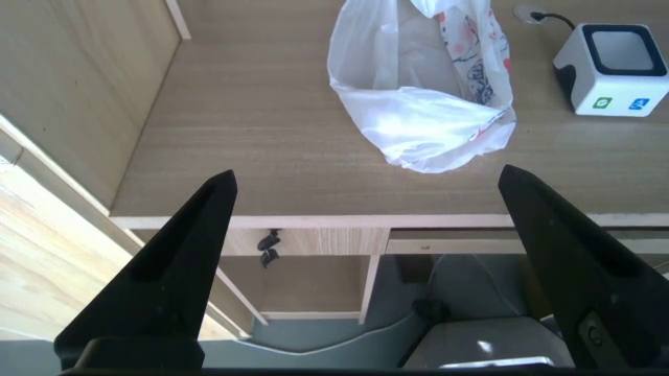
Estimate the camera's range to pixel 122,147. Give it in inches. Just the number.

15.6

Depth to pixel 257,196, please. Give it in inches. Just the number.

15.1

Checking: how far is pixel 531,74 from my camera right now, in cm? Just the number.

49.1

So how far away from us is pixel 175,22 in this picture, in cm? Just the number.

51.4

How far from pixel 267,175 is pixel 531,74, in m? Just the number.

0.401

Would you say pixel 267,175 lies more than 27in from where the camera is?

No.

